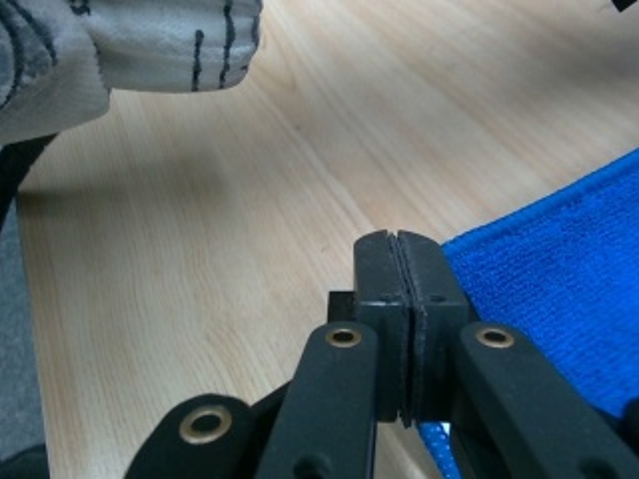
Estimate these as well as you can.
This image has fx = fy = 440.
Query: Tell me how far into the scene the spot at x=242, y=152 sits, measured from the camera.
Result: roughly 7.4 in
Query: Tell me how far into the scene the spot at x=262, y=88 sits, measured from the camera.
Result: roughly 8.4 in
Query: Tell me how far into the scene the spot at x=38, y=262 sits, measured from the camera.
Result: roughly 6.6 in
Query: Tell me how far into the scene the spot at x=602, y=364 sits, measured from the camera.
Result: roughly 3.9 in
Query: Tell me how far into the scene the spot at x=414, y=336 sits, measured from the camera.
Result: roughly 3.1 in
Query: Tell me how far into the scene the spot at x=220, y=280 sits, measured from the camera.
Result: roughly 6.1 in
